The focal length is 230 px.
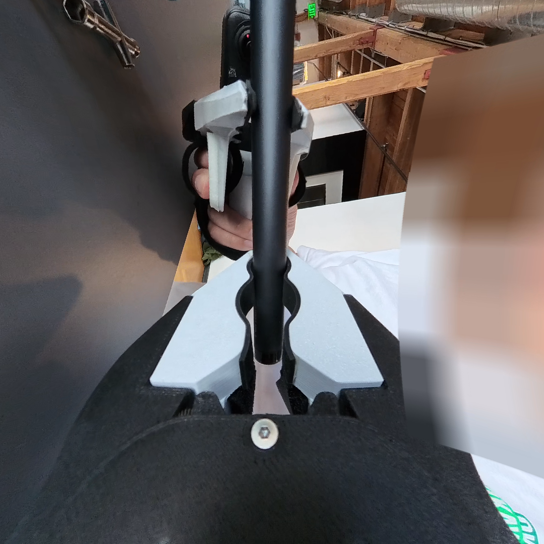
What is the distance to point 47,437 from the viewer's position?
2.91 inches

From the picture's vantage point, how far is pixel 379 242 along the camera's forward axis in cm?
278.7

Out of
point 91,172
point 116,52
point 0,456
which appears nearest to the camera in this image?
point 0,456

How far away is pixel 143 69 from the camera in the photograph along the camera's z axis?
15.9 cm

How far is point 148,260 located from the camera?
0.14 metres

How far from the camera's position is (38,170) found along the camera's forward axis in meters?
0.08

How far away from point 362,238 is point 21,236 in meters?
3.08

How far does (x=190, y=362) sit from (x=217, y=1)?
2.263 feet

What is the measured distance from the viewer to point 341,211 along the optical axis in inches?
128.87

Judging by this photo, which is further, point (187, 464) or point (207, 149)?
point (207, 149)

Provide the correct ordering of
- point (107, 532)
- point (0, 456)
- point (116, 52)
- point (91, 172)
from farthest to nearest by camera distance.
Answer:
point (116, 52) > point (91, 172) > point (0, 456) > point (107, 532)

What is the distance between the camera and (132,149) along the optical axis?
0.14 m

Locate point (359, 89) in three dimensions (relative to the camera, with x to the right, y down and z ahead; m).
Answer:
(0.891, -1.833, 2.338)

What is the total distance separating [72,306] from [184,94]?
23.2 centimetres

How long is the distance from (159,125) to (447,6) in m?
3.30

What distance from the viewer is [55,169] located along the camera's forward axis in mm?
88

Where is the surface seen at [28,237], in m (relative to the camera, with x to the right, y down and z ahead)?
(-0.079, -0.011, 0.076)

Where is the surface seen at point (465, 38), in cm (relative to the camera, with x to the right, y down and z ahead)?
(189.4, -227.4, 225.9)

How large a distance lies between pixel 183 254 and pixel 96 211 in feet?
8.21

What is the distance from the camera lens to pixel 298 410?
0.14 metres

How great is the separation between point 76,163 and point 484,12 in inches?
115.58

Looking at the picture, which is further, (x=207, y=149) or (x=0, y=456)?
(x=207, y=149)

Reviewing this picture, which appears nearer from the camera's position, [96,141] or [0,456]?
[0,456]
